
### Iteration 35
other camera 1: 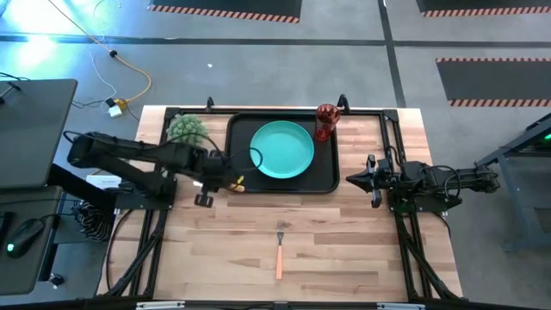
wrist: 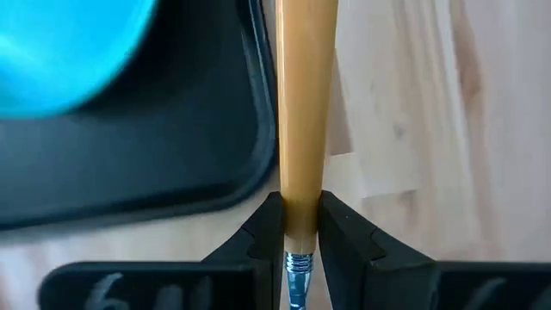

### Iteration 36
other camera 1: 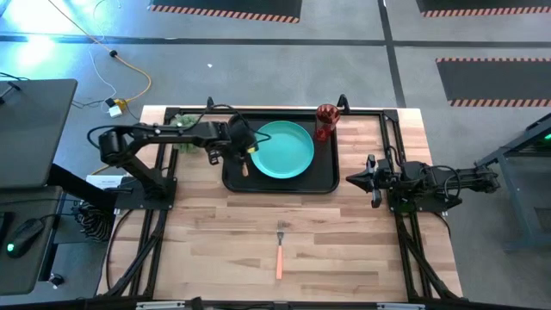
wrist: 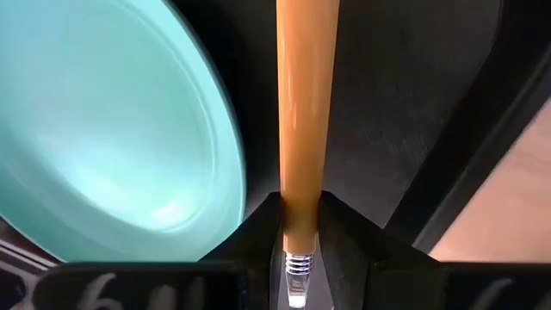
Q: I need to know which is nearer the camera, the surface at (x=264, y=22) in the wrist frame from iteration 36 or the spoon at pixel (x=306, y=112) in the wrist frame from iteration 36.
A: the spoon at pixel (x=306, y=112) in the wrist frame from iteration 36
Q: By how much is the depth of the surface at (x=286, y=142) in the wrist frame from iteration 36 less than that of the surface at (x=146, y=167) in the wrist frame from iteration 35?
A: 15.8 centimetres
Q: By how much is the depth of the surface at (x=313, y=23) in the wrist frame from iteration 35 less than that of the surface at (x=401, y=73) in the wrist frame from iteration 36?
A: 6.2 centimetres
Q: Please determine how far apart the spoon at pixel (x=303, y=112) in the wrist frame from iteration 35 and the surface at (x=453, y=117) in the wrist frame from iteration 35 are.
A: 19.1 centimetres
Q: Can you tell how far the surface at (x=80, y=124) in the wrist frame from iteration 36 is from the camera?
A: 20.7 centimetres
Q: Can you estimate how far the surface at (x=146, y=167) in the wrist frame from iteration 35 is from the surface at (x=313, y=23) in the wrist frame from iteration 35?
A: 22.2 centimetres
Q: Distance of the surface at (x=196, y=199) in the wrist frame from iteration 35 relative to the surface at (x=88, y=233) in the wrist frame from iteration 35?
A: 12.4 centimetres
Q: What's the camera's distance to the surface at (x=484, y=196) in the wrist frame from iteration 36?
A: 15.4 centimetres
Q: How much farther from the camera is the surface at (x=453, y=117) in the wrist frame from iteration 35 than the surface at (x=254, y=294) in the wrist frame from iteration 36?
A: 18.2 centimetres
